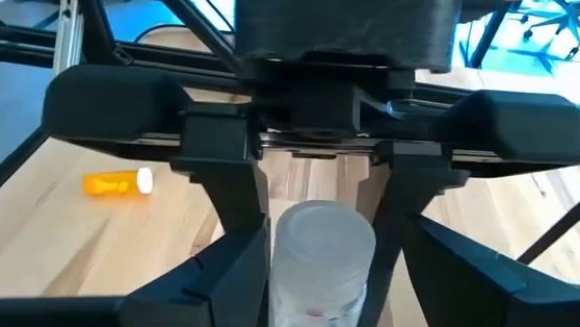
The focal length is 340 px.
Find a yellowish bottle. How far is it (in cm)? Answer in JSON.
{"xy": [129, 182], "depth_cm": 34.6}
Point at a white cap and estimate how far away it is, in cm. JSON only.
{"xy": [325, 235], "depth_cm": 11.0}
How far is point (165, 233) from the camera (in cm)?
32.4
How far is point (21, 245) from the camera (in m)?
0.300
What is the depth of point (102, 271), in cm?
29.2
